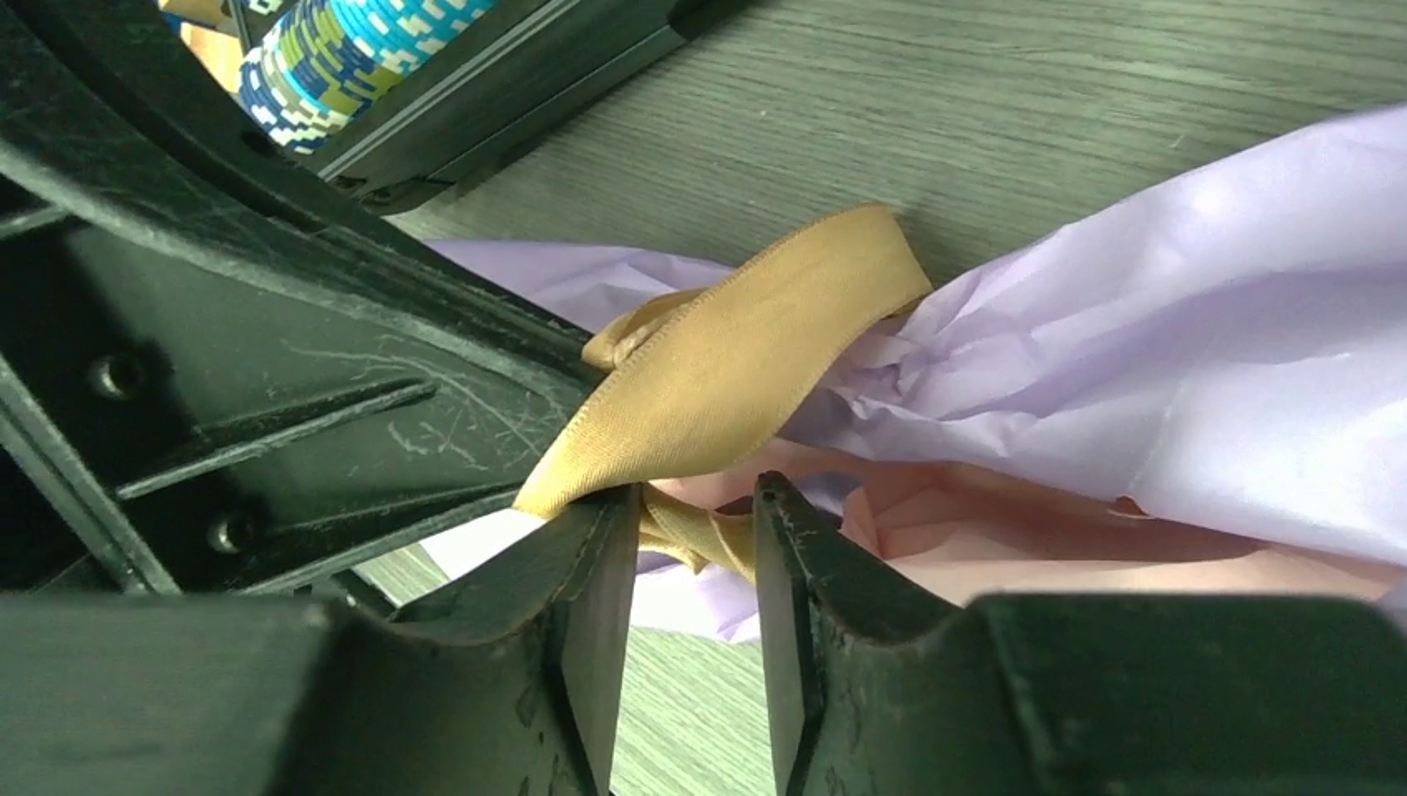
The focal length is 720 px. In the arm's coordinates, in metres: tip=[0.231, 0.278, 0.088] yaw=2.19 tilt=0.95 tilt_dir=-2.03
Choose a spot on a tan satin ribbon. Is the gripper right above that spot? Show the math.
Tan satin ribbon: at (715, 357)
Where the gripper would land: (692, 481)
Offset right in the image ≈ 0.018 m
Offset up in the image ≈ 0.027 m
Image right, in the arm's axes = (cos(yaw), sin(yaw)) = (cos(2.19), sin(2.19)) = (-0.580, 0.814)
Image up, in the arm's axes = (-sin(yaw), cos(yaw)) = (-0.814, -0.580)
Move = offset right × image right + offset up × image up = 0.018 × (-0.580, 0.814) + 0.027 × (-0.814, -0.580) = (-0.032, -0.001) m
New position = tip + move = (0.231, 0.278) + (-0.032, -0.001) = (0.199, 0.277) m
Length of the move = √((-0.032)² + (-0.001)²) = 0.032 m
Lined up (within 0.02 m)? 0.032 ≥ 0.02, so no
